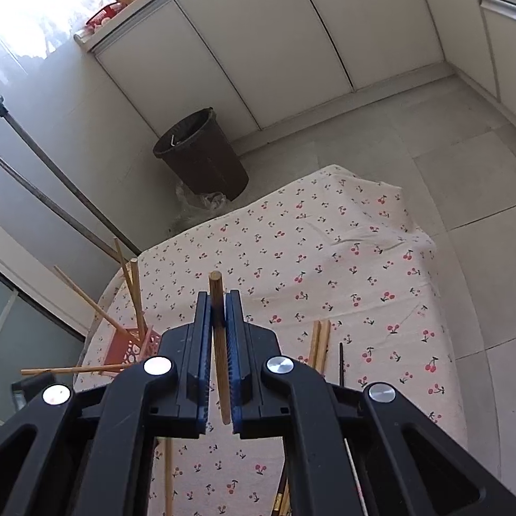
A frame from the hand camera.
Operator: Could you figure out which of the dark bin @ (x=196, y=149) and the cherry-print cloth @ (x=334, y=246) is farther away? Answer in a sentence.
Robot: In terms of distance to the camera, between the dark bin @ (x=196, y=149) and the cherry-print cloth @ (x=334, y=246) the larger belongs to the dark bin.
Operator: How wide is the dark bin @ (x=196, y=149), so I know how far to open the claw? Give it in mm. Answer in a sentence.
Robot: The dark bin @ (x=196, y=149) measures 216 mm across.
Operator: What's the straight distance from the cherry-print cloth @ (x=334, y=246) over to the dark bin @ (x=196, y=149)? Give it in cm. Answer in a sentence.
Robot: The cherry-print cloth @ (x=334, y=246) and the dark bin @ (x=196, y=149) sit about 70.8 cm from each other.
